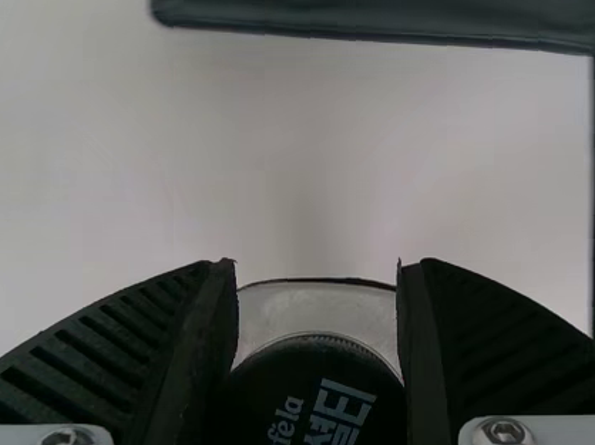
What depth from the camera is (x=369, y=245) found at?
34.1cm

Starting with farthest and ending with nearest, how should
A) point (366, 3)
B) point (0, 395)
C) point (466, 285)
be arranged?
point (366, 3)
point (466, 285)
point (0, 395)

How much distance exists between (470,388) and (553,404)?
0.011 m

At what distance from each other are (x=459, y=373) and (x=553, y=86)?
0.323 meters

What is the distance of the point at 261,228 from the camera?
0.349 meters

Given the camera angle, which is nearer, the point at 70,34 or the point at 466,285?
the point at 466,285

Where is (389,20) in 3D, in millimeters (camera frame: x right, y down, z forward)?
(58, -128, 352)

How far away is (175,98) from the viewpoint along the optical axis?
0.371 metres

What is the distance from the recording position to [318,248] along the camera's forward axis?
0.344m

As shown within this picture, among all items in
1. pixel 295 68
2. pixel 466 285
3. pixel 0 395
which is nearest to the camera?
pixel 0 395

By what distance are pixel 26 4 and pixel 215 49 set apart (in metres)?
0.132

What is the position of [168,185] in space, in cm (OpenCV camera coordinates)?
(-7.9, -2.3, 36.1)

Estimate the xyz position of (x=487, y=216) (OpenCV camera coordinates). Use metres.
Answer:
(0.118, -0.004, 0.337)

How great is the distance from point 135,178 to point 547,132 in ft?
0.859

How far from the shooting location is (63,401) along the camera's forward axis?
0.079 metres

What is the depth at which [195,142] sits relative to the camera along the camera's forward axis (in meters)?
0.364

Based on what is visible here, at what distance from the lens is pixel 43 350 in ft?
0.288

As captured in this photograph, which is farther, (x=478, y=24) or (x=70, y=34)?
(x=70, y=34)

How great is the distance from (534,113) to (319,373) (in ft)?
1.012

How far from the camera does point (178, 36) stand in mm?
379

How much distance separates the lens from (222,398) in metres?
0.096

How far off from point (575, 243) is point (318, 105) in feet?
0.601

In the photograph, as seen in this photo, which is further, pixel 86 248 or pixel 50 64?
pixel 50 64
